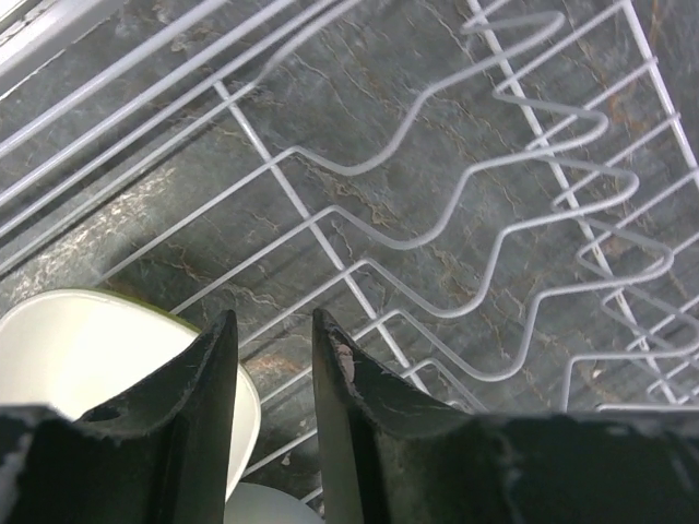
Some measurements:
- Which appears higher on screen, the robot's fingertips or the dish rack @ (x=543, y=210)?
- The dish rack @ (x=543, y=210) is higher in the image.
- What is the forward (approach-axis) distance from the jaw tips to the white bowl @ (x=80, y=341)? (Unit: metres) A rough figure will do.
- I'd say 0.03 meters.
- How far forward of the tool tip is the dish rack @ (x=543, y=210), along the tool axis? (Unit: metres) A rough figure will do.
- The dish rack is 0.10 meters ahead.
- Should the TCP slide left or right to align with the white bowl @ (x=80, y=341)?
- Left, as far as I can tell.
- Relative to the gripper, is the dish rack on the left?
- No
